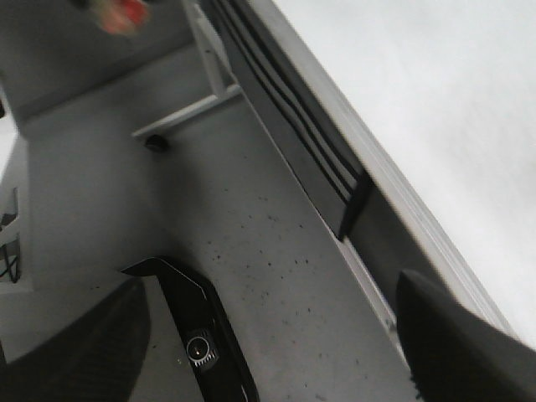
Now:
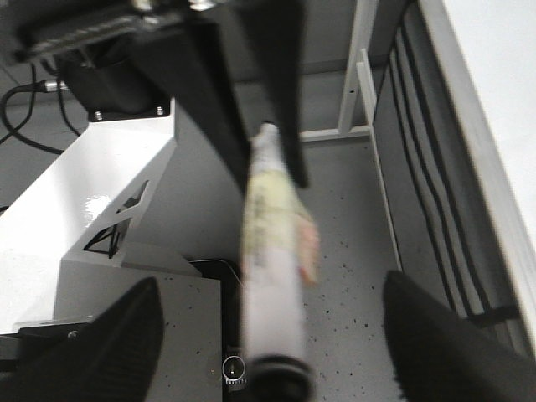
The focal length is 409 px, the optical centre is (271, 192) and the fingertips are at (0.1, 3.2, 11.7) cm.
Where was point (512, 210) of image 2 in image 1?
[316, 67]
